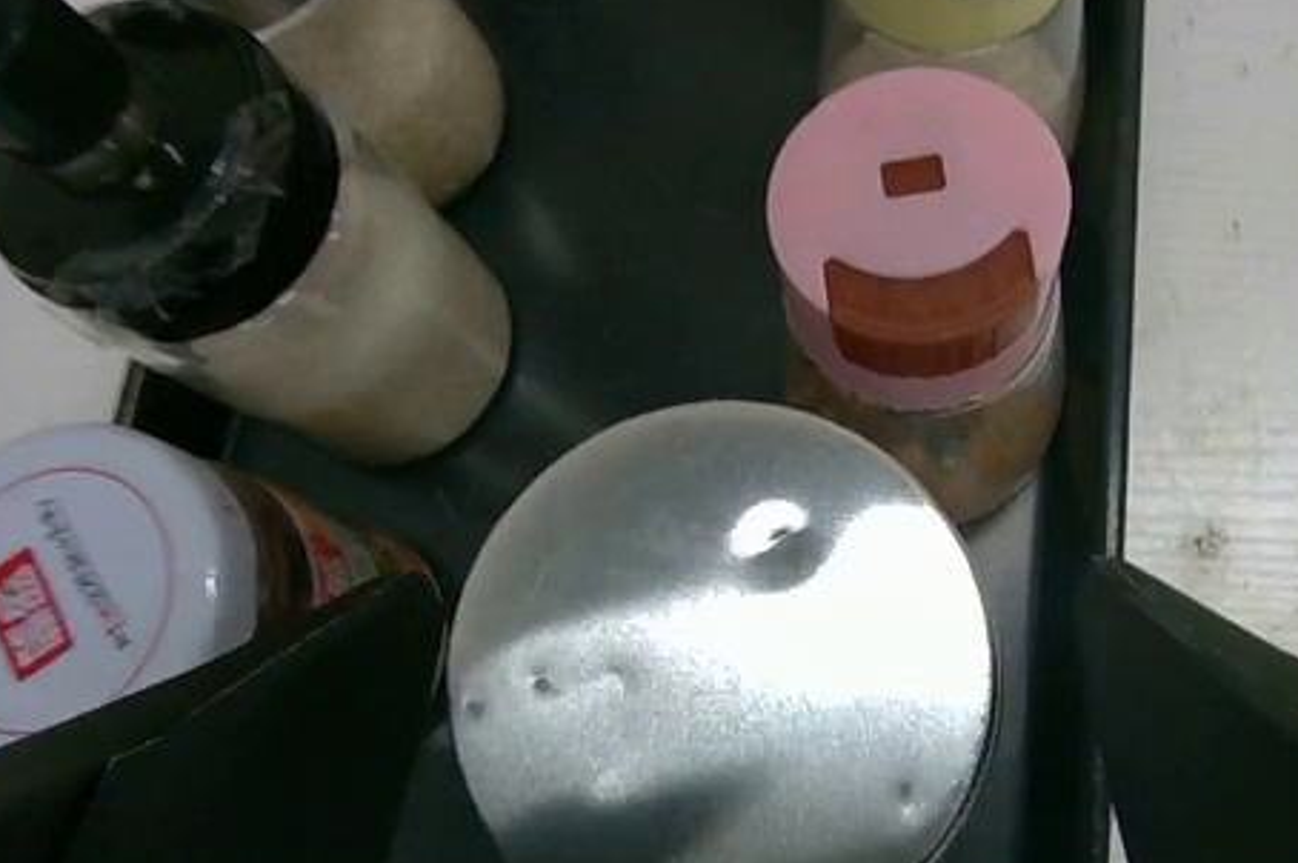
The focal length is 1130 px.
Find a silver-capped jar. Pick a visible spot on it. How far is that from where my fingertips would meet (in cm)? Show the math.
Where the fingertips would meet: at (753, 593), depth ≈ 14.9 cm
Silver-capped jar: at (721, 678), depth ≈ 12.0 cm
Forward = object depth − fingertip depth = 12.0 − 14.9 = -2.9 cm
Right of the fingertips ≈ -0.2 cm
Down from the fingertips ≈ 0.5 cm
Total distance = √(forward² + right² + down²) = √((-2.9)² + (-0.2)² + 0.5²) = 2.9 cm
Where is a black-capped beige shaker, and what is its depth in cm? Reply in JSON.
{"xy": [144, 181], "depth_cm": 18.1}
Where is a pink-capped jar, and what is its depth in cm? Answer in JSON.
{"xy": [922, 224], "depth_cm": 16.9}
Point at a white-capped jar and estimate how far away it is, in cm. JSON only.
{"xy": [58, 581], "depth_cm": 18.1}
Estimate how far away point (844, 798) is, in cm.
11.6
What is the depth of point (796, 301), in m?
0.17
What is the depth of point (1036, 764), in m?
0.25
